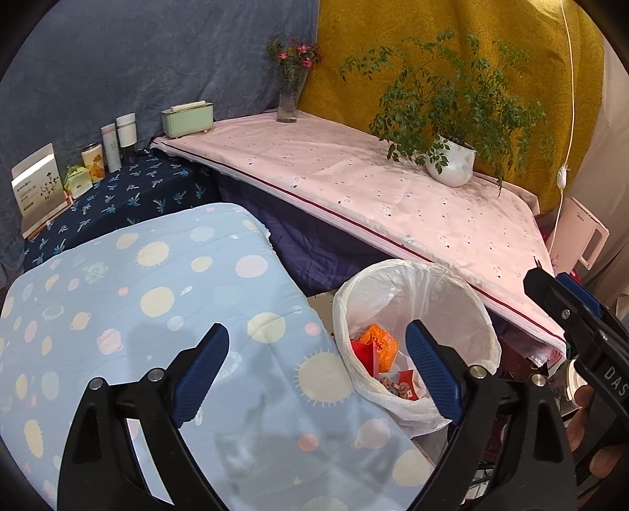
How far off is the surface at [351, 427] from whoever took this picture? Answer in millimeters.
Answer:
approx. 198mm
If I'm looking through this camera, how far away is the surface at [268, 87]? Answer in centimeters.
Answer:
approx. 99.0cm
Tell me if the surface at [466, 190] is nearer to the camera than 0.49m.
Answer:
nope
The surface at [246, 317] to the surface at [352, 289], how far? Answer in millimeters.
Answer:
approx. 147mm
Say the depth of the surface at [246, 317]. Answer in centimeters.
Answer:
approx. 28.5cm
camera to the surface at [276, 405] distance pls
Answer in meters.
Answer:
approx. 0.210m
